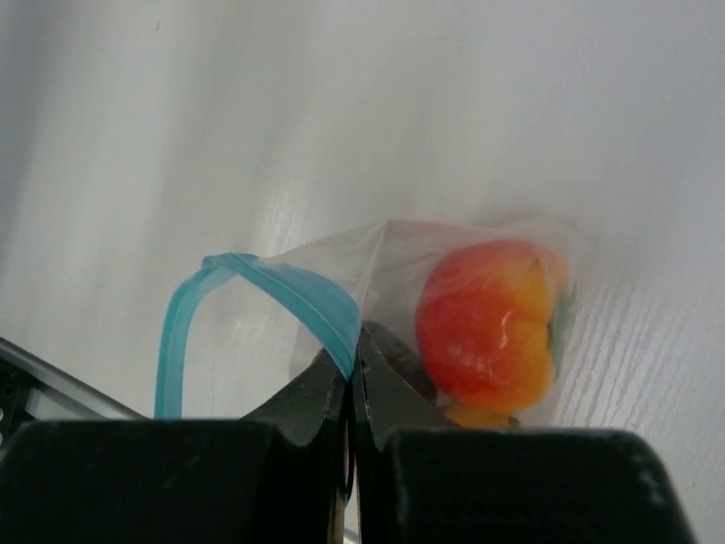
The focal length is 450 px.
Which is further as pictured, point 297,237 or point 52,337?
point 52,337

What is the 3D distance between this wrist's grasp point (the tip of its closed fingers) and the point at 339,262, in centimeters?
12.9

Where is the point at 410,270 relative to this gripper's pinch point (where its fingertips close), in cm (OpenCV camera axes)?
(3.1, -2.3, 10.6)

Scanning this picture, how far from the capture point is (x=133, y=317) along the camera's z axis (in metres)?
0.326

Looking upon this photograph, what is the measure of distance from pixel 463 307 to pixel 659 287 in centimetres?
10.8

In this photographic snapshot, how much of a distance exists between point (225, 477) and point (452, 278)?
0.203 meters

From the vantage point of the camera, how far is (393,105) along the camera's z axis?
0.269 metres

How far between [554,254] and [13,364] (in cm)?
41.6

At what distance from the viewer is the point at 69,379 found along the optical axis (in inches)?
13.62

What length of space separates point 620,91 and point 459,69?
0.087 metres

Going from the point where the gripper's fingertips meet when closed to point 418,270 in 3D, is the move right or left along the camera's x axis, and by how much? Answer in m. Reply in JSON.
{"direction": "right", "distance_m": 0.036}

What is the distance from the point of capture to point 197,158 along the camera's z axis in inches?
12.17

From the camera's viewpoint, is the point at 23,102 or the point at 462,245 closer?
the point at 462,245

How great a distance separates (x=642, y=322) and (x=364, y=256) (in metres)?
0.155

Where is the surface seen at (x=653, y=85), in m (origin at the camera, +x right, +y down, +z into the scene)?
(0.152, -0.099, 0.229)

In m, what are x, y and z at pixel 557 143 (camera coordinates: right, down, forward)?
(0.107, -0.073, 0.242)

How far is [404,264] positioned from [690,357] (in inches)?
6.10

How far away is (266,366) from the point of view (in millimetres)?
304

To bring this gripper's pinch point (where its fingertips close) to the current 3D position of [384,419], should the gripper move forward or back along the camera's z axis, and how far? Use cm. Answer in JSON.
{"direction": "back", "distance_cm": 7.2}

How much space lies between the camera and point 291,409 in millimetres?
81

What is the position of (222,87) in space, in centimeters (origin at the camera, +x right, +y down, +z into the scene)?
(-9.6, -12.9, 30.3)

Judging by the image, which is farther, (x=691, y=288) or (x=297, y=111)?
(x=297, y=111)

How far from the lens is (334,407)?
84mm

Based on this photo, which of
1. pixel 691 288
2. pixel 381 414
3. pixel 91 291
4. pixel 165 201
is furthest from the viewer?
pixel 91 291

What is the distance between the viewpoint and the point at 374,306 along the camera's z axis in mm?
256

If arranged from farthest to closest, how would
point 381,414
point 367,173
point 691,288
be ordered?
1. point 367,173
2. point 691,288
3. point 381,414

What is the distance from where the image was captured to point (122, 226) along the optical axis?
32.8cm
